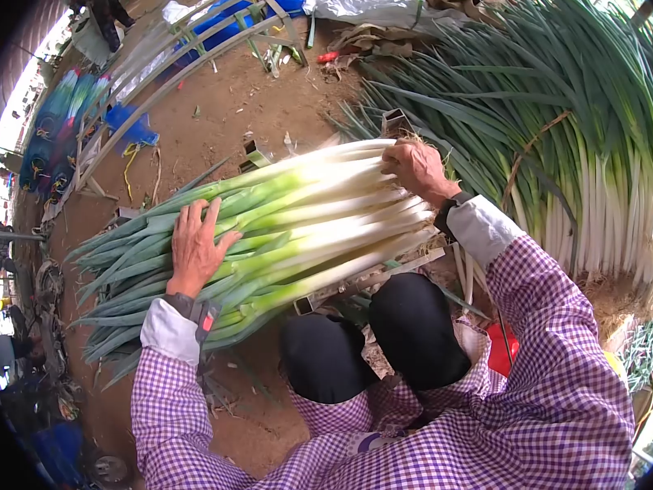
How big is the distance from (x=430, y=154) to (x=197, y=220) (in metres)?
0.40

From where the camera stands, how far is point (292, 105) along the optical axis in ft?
2.90

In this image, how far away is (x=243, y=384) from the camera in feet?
2.81

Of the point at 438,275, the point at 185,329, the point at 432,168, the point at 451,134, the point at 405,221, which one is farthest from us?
the point at 438,275

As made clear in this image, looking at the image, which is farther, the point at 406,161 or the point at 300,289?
the point at 300,289

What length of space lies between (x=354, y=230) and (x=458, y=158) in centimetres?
42.7

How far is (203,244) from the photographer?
14.27 inches

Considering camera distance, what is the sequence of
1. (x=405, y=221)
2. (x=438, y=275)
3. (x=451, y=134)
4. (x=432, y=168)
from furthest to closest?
(x=438, y=275) → (x=451, y=134) → (x=405, y=221) → (x=432, y=168)

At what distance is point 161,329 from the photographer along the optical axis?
27.7 cm

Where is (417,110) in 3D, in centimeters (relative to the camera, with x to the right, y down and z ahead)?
(29.9, -44.9, 71.3)

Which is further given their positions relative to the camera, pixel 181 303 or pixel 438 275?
pixel 438 275

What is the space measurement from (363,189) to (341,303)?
426 mm

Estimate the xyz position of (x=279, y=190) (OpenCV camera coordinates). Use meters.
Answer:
(-0.085, -0.095, 0.435)

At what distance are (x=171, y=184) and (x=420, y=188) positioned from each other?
1076mm

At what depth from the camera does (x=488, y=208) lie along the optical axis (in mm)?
285

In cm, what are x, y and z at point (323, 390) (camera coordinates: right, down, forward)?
(-0.7, 20.3, 30.7)

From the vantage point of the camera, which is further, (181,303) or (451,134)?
(451,134)

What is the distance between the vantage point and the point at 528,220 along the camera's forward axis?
1.818 ft

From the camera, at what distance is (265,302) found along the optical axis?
0.42 m

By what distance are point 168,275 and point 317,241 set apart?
0.947ft

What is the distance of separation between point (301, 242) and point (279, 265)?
0.176 ft

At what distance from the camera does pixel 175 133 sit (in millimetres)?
980

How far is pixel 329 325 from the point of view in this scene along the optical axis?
0.35 meters
